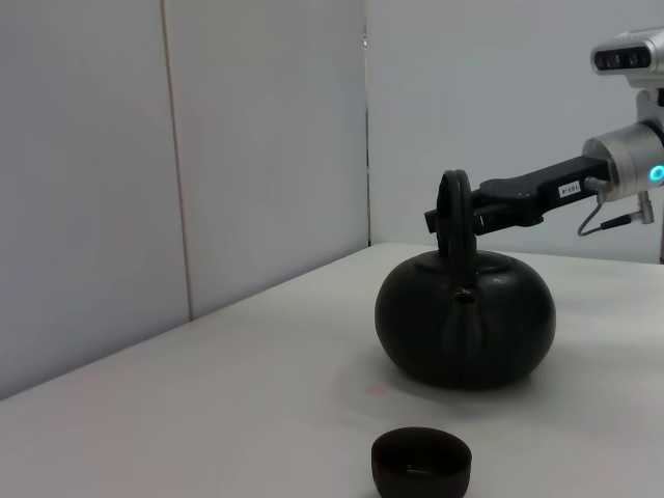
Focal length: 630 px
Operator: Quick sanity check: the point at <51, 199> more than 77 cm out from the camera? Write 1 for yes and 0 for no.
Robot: 0
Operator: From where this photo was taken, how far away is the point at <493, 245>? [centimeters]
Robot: 91.3
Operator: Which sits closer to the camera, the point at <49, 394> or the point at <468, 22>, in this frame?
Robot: point at <49, 394>
